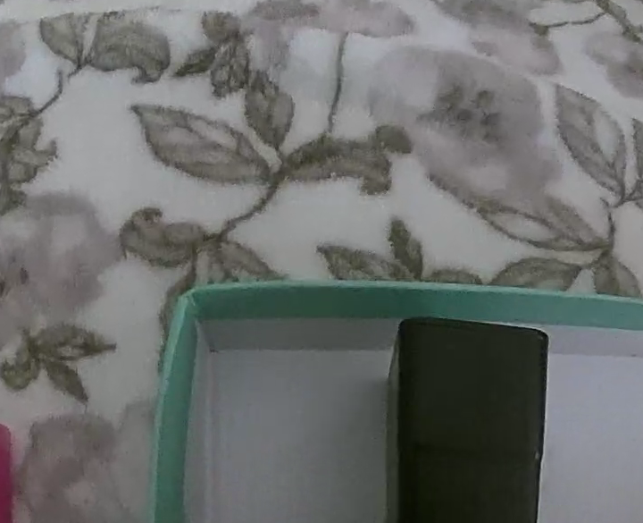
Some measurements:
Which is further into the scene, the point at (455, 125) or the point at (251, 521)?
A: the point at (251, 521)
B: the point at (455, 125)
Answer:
B
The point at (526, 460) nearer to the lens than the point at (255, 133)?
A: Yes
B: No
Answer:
A
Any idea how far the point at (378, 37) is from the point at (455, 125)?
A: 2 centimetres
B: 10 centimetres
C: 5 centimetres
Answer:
C
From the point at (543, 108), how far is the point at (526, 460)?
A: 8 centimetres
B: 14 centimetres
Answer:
B
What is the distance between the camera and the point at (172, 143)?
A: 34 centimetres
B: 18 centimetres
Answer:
B
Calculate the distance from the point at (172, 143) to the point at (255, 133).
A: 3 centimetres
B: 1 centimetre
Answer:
A
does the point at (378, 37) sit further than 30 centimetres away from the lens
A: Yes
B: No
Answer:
B
